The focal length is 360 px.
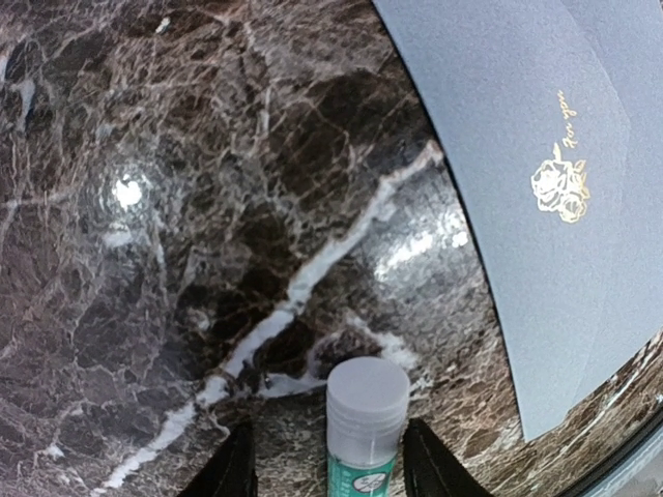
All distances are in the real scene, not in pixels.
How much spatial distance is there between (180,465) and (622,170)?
168mm

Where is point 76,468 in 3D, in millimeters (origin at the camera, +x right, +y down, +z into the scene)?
(-92, 82, 93)

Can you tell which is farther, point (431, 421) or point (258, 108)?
point (431, 421)

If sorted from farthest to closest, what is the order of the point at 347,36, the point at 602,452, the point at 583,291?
the point at 602,452 > the point at 583,291 > the point at 347,36

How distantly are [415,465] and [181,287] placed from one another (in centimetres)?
7.2

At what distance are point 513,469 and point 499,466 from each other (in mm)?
14

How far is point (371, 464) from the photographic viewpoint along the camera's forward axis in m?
0.082

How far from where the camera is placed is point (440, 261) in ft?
0.270

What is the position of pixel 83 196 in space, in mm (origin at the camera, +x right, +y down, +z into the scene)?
(-52, -12, 65)

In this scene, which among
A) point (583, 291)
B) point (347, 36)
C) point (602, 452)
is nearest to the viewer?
point (347, 36)

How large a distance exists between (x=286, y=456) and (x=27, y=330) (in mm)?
86

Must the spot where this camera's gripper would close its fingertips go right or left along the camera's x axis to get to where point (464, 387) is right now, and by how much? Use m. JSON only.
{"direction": "right", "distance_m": 0.042}

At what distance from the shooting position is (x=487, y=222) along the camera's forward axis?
0.079 metres

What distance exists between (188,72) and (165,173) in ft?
0.068

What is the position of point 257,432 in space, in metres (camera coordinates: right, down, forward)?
(-0.019, 0.053, 0.094)

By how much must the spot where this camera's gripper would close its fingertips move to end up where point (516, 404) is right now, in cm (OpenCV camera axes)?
(6.8, 0.2, 1.6)

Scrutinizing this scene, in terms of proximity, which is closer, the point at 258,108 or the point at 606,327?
the point at 258,108

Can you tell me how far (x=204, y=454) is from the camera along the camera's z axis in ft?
0.311

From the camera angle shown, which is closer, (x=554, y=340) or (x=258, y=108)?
(x=258, y=108)

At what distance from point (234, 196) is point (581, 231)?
0.094m

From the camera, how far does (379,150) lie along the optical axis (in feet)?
0.234

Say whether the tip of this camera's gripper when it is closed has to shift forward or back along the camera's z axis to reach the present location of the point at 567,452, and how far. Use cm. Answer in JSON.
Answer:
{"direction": "forward", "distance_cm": 4.4}

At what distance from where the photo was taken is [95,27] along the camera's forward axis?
0.174ft

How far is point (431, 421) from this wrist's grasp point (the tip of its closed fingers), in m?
0.034

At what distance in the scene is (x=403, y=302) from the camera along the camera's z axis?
85 millimetres

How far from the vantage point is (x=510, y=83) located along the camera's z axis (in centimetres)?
6.8

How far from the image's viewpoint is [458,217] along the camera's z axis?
0.260 ft
